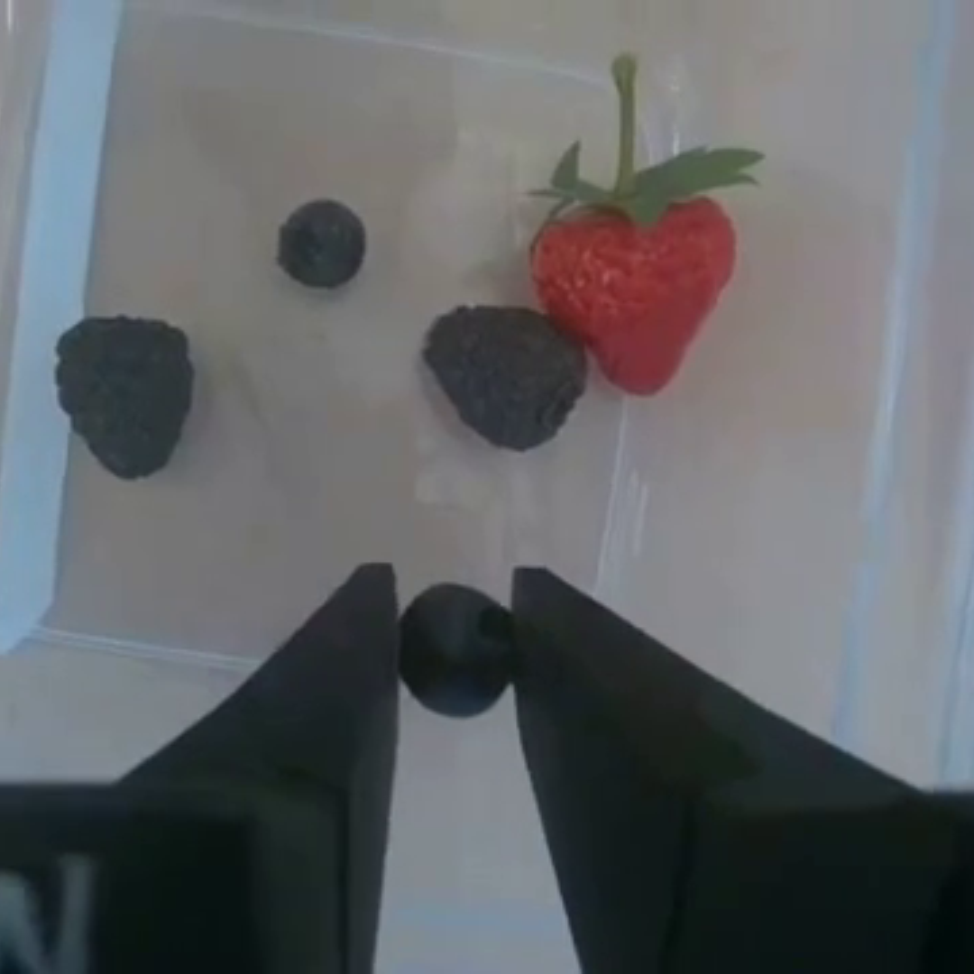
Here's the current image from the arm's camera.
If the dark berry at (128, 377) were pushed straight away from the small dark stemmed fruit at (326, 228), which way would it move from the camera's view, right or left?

left

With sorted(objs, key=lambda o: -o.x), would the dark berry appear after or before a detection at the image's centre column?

after

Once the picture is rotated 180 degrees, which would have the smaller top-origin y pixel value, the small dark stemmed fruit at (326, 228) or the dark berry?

the dark berry

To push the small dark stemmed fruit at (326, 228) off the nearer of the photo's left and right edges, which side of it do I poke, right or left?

right

